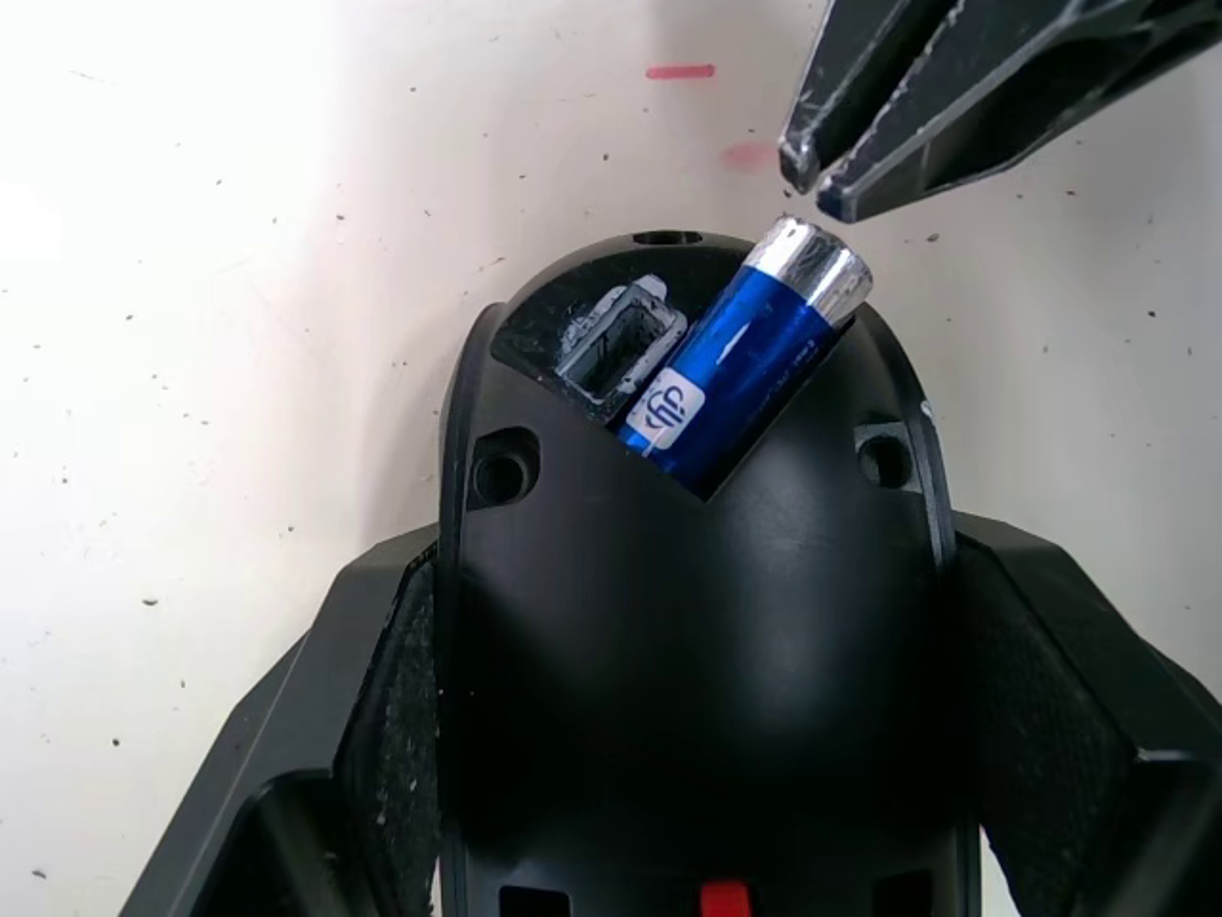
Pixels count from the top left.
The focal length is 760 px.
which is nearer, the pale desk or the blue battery blue battery
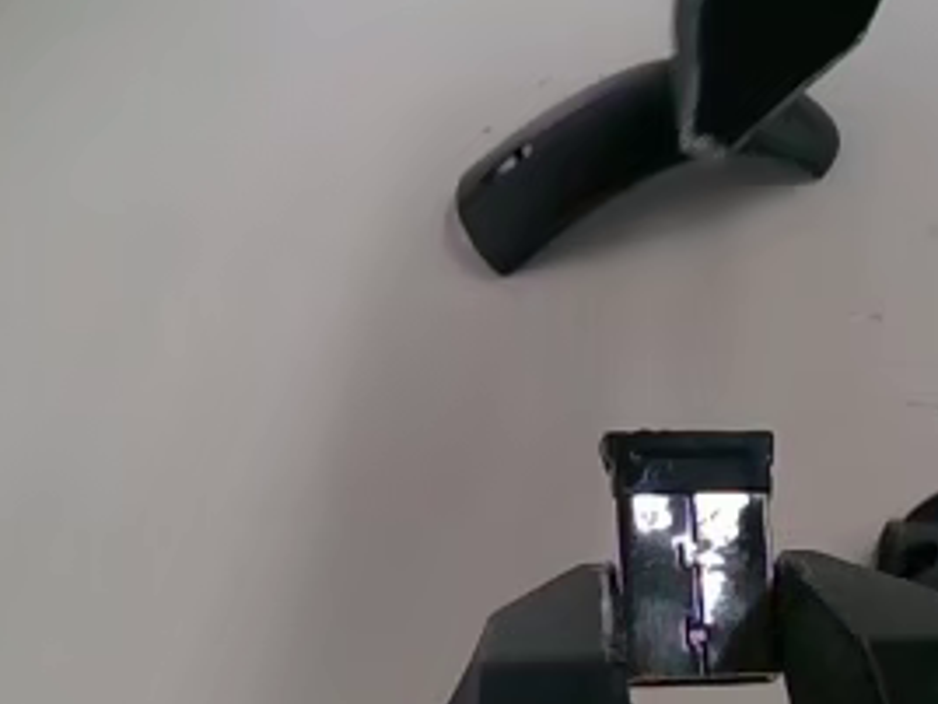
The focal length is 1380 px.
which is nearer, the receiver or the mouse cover receiver
